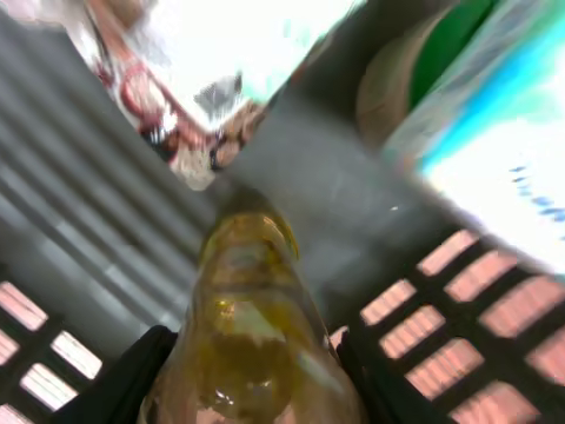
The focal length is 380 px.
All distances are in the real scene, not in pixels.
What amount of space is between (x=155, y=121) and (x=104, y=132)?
0.04 metres

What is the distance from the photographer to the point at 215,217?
194 mm

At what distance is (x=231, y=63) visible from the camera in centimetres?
13.8

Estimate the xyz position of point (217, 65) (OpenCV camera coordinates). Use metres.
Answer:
(-0.024, -0.054, 0.139)

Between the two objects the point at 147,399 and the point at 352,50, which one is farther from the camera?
the point at 352,50

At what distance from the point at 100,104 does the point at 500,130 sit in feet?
0.54

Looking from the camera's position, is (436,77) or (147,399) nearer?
(147,399)

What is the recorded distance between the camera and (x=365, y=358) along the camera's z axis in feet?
0.25

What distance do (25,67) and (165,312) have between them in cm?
13.7

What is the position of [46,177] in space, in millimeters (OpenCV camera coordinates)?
(-116, -17, 178)

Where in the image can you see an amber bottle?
(244,265)

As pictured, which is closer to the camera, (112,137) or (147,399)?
(147,399)

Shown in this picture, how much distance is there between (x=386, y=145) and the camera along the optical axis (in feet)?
0.33

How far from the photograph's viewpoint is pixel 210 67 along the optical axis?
140mm

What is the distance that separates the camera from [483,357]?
0.14 metres

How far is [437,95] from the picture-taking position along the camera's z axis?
0.308 feet

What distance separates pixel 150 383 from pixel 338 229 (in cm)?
14.1

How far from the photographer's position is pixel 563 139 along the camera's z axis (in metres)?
0.08
